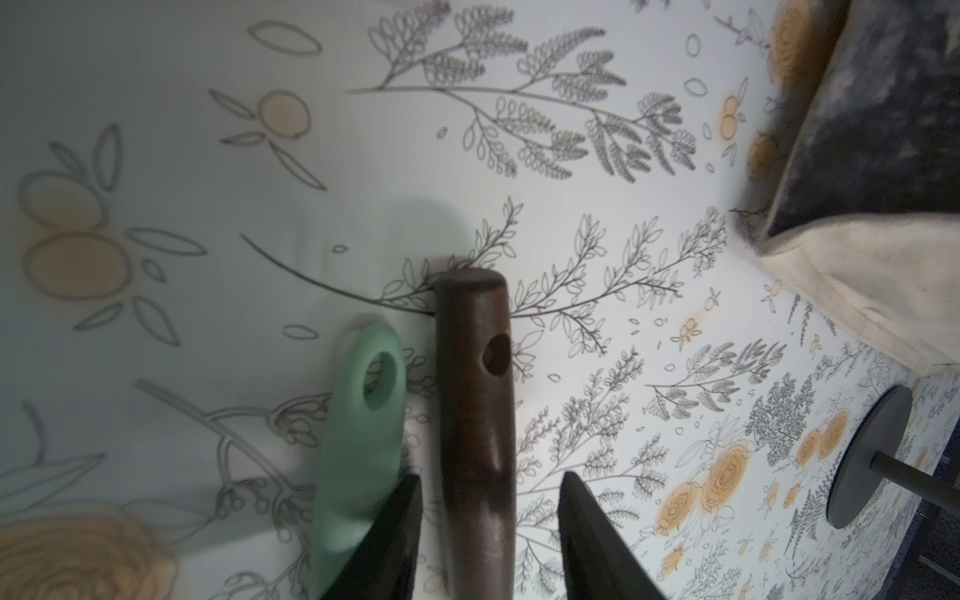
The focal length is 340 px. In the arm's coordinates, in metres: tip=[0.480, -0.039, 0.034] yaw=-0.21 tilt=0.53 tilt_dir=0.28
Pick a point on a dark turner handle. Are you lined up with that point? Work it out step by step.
Dark turner handle: pixel (476, 388)
Spot straight below the gripper: (485, 488)
Error right in the image ≈ -0.006 m
Error up in the image ≈ 0.033 m
Image right, in the arm's axes = (cos(yaw), sin(yaw)) = (cos(-0.21), sin(-0.21)) = (0.978, -0.208)
Image up, in the arm's axes = (-sin(yaw), cos(yaw)) = (0.208, 0.978)
Move = error right * image right + error up * image up = -0.006 * (0.978, -0.208) + 0.033 * (0.208, 0.978) = (0.001, 0.034) m
Goal = tip + move = (0.480, -0.039) + (0.001, 0.034) = (0.481, -0.005) m
Length of the move = sqrt(0.001^2 + 0.034^2) = 0.034 m
Lined up (within 0.02 m)? 0.034 >= 0.02, so no
